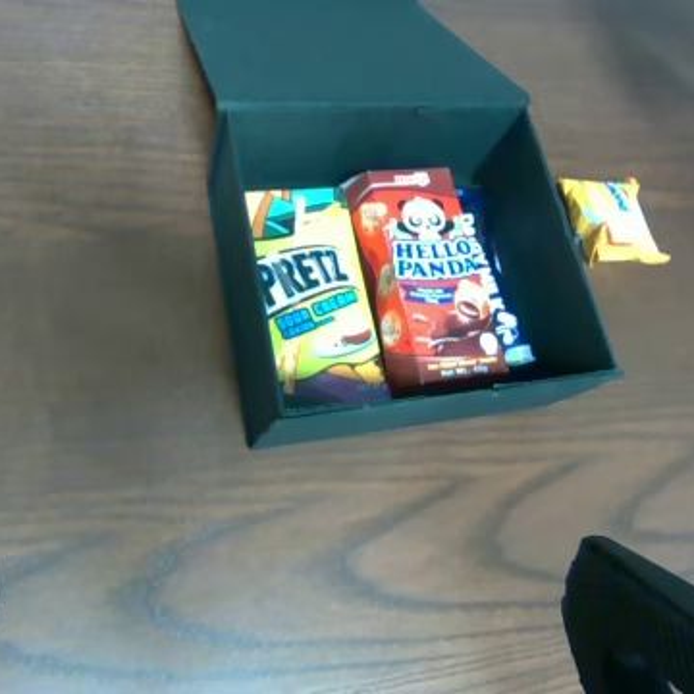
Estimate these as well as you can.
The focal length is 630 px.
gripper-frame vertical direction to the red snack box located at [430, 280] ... down
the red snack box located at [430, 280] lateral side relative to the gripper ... right
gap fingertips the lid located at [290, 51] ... 39 cm
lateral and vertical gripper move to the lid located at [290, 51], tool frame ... 1 cm right; 7 cm up
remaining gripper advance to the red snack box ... 28 cm
